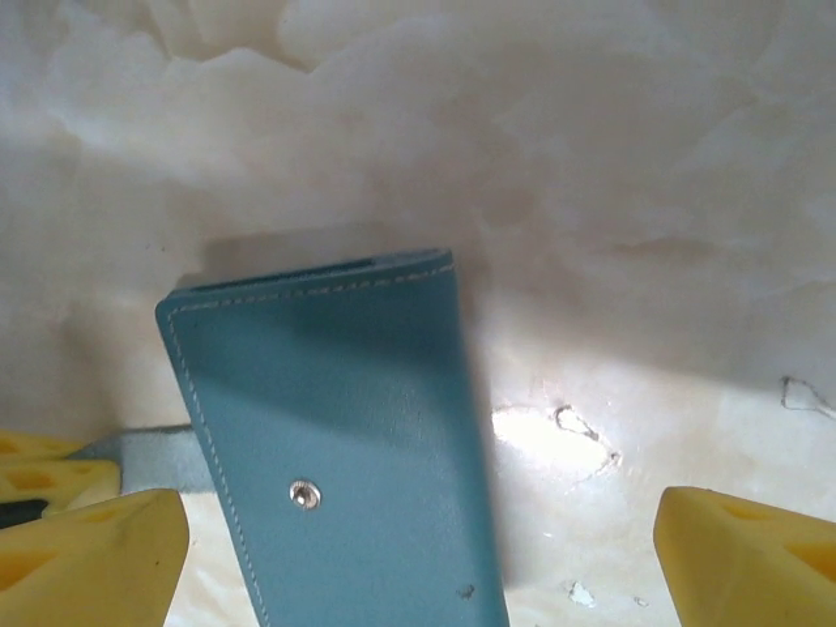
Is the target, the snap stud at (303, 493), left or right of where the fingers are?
left

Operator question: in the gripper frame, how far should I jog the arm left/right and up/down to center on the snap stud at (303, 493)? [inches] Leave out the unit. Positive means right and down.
(-1.1, 0.8)

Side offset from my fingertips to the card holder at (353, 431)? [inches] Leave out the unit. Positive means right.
-0.6

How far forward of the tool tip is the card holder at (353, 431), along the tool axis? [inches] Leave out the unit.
1.0

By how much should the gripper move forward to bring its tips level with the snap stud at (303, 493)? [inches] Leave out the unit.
1.0

